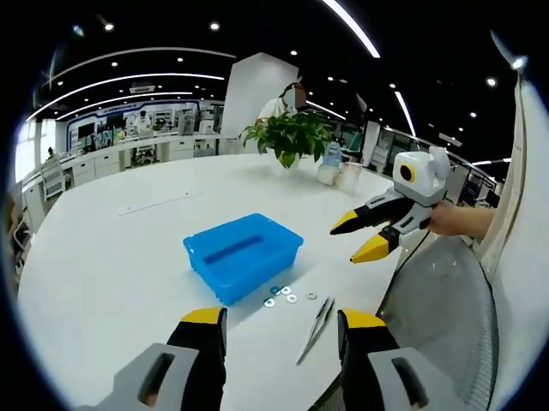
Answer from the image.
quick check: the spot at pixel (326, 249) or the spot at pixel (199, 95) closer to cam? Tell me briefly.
The spot at pixel (326, 249), it seems.

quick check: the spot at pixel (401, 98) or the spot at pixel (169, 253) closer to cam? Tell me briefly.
The spot at pixel (169, 253), it seems.

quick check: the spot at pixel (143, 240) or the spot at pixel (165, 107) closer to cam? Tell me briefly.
The spot at pixel (143, 240), it seems.

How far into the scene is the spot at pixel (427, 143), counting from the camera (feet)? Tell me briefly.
Close to 11.6 ft.

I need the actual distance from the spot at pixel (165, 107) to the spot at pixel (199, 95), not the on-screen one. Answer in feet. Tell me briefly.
Approximately 3.6 ft.

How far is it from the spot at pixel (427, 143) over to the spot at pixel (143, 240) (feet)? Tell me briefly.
About 19.1 ft.

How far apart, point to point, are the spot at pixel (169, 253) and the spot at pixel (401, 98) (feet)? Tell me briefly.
Straight line: 14.4 ft.

